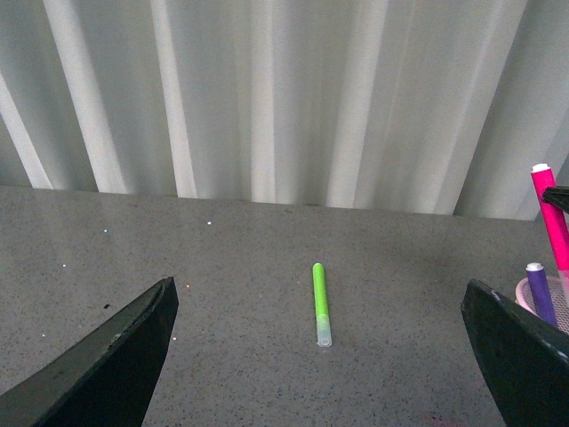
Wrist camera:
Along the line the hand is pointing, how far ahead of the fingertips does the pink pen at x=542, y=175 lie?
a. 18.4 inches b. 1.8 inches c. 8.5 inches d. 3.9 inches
c. 8.5 inches
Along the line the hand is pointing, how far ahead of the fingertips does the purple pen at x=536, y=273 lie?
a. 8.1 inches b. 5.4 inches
a. 8.1 inches
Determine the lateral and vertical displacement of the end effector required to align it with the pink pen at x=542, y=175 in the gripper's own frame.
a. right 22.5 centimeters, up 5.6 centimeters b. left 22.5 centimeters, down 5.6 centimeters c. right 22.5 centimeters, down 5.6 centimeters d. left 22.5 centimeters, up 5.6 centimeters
c. right 22.5 centimeters, down 5.6 centimeters
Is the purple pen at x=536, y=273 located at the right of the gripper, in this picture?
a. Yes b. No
a. Yes
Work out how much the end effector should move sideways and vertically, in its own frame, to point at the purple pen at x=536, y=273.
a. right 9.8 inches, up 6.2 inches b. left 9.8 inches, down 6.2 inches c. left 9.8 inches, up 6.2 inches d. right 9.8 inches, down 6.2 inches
d. right 9.8 inches, down 6.2 inches
